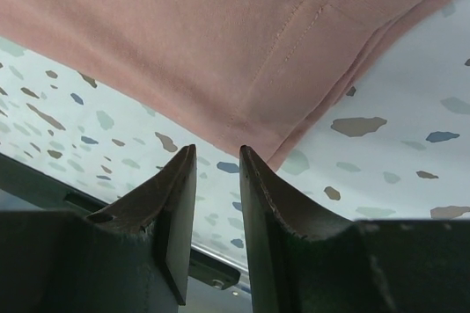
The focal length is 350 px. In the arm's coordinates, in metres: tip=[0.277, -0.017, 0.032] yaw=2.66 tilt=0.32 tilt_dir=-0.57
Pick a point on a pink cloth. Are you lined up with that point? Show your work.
Pink cloth: pixel (233, 12)
Where the gripper would land: (233, 112)
Offset right in the picture ≈ -0.001 m
Offset up in the picture ≈ 0.055 m
Picture right, in the arm's axes = (cos(yaw), sin(yaw)) = (cos(2.66), sin(2.66)) = (-0.886, 0.463)
Picture up, in the arm's axes = (-sin(yaw), cos(yaw)) = (-0.463, -0.886)
Move = offset right × picture right + offset up × picture up = -0.001 × (-0.886, 0.463) + 0.055 × (-0.463, -0.886) = (-0.025, -0.049) m
Target = tip + move = (0.277, -0.017) + (-0.025, -0.049) = (0.252, -0.066) m
Length of the move = √((-0.025)² + (-0.049)²) = 0.055 m
Lined up (within 0.02 m)? 0.055 ≥ 0.02, so no
